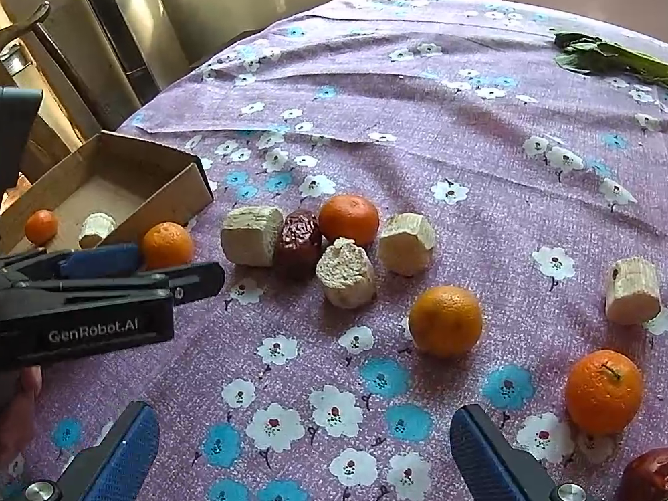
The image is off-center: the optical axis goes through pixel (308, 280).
How is the pale sugarcane chunk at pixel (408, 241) positioned relative to the camera? Give its x, y, z in inches, where the axes are x right, y down, z forward. (2.1, -1.0, 7.9)
